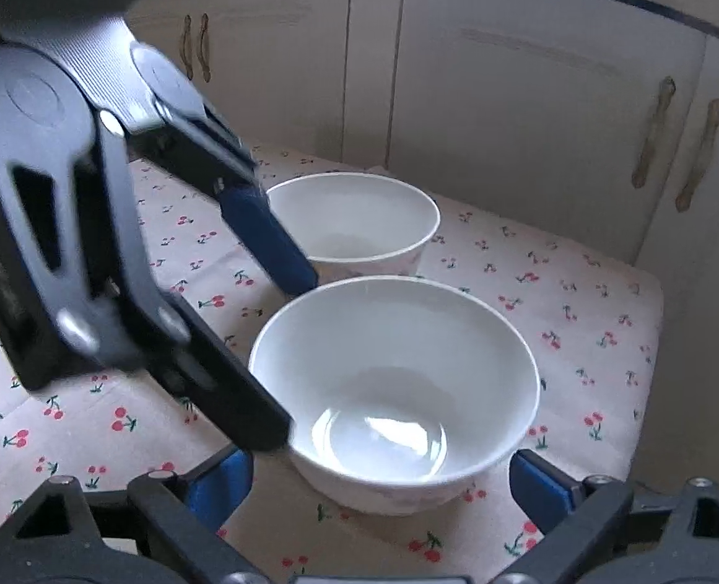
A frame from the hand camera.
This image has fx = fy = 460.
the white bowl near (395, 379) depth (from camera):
19.0cm
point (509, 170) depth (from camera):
56.9cm
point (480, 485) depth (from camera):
17.0cm
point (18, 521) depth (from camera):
6.1cm
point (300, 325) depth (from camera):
17.8cm
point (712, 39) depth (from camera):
32.3cm
